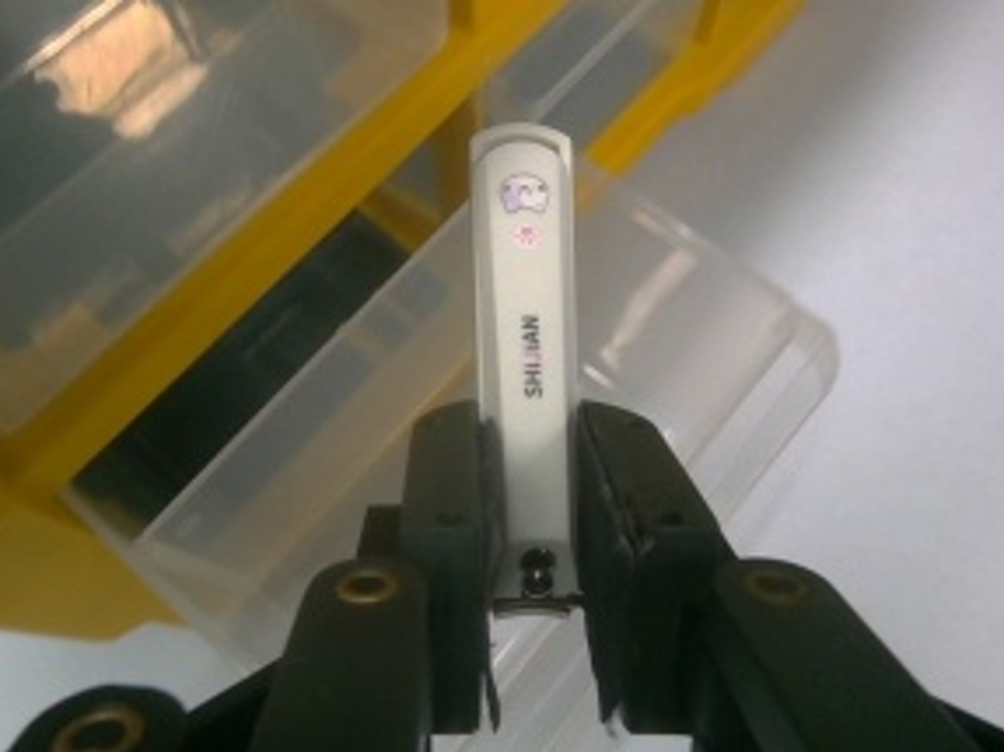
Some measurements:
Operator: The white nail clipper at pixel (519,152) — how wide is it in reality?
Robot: 0.013 metres.
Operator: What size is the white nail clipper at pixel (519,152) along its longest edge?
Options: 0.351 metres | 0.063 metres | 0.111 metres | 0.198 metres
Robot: 0.063 metres
